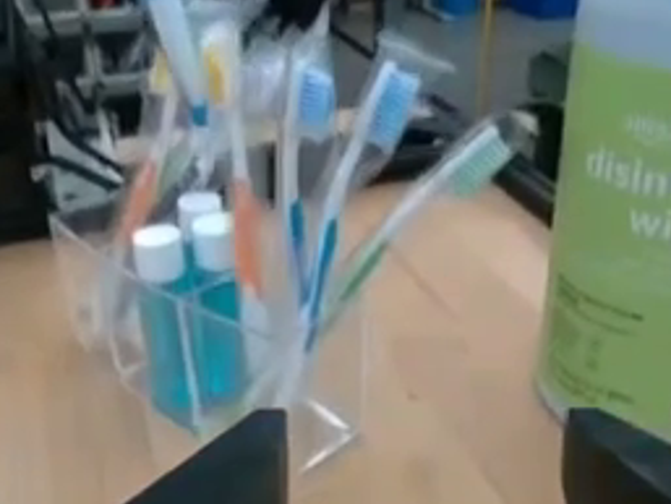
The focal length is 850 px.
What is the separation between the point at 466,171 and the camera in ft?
1.11

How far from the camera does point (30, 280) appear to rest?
1.811 ft

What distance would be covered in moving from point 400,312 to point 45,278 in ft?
0.77

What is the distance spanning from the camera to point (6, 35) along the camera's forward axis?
1.777ft

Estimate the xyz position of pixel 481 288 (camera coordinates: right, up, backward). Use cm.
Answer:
(9.2, -2.3, -52.8)

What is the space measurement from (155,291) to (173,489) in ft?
1.02

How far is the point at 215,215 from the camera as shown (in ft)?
1.32

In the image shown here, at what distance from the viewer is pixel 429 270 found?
55.0 centimetres

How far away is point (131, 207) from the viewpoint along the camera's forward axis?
0.43 meters

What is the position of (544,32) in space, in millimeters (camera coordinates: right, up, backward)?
(992, 1034, -4041)

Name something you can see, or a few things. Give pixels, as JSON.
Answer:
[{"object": "clear cup", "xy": [202, 356]}]

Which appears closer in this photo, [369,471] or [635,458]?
[635,458]

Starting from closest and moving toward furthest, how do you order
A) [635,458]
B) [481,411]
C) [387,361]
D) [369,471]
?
[635,458] → [369,471] → [481,411] → [387,361]

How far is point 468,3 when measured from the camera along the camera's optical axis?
4450 mm

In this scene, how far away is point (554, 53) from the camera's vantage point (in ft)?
10.63

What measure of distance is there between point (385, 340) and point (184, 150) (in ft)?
0.51

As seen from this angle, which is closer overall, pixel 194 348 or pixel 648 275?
pixel 648 275

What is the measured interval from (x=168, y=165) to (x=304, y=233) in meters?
0.11
